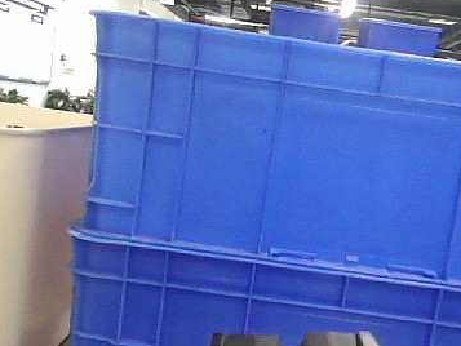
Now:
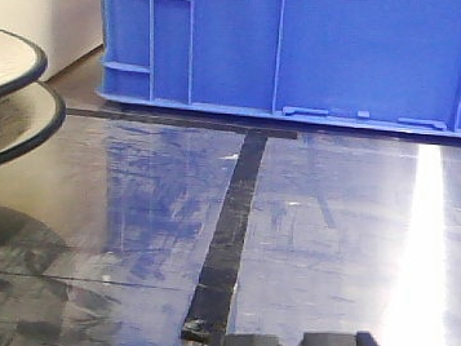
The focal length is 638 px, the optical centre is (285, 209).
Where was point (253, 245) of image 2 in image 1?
out of view
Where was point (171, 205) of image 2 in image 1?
out of view
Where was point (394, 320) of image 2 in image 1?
out of view
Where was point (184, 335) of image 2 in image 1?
out of view
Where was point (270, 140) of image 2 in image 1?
out of view
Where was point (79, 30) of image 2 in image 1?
[46, 342]
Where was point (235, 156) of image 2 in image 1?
out of view
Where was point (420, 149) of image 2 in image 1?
out of view
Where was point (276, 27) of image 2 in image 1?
out of view
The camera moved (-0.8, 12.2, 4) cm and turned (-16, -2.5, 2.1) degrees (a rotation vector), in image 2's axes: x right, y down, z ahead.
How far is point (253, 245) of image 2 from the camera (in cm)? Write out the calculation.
Match in image 1: out of view, so can't triangulate
Depth by eye ≈ 32.7 cm
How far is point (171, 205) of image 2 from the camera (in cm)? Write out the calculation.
Match in image 1: out of view, so can't triangulate
Depth by eye ≈ 35.8 cm
